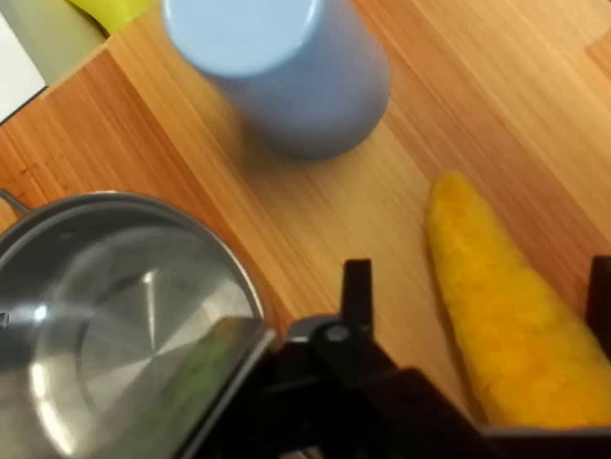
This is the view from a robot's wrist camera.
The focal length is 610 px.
Question: Say which is more distant from the camera: the grey-blue cup @ (x=302, y=56) or the pot @ (x=7, y=376).
(A) the grey-blue cup
(B) the pot
Answer: B

Question: In this picture, how far from the camera is the point at (x=111, y=416)?
(A) 196 millimeters
(B) 294 millimeters
Answer: A

Question: how much further is the point at (x=46, y=284) than the carrot @ (x=519, y=325) from the cam
(A) 98 millimeters
(B) 26 millimeters
(C) 51 millimeters
(D) 14 millimeters
Answer: C

Question: In the actual world, the carrot @ (x=519, y=325) is how far from the grey-blue cup @ (x=302, y=56)?
(A) 401 millimeters
(B) 86 millimeters
(C) 143 millimeters
(D) 240 millimeters
Answer: B

Question: the depth at the point at (x=12, y=80)?
(A) 248 millimeters
(B) 413 millimeters
(C) 89 millimeters
(D) 148 millimeters
Answer: A

Question: Estimate the camera's range to the point at (x=463, y=0).
(A) 202 millimeters
(B) 132 millimeters
Answer: A

Question: What is the Euclidean distance between the point at (x=29, y=284) and the pot @ (x=7, y=376)?
(A) 27 millimeters
(B) 6 millimeters
(C) 13 millimeters
Answer: A

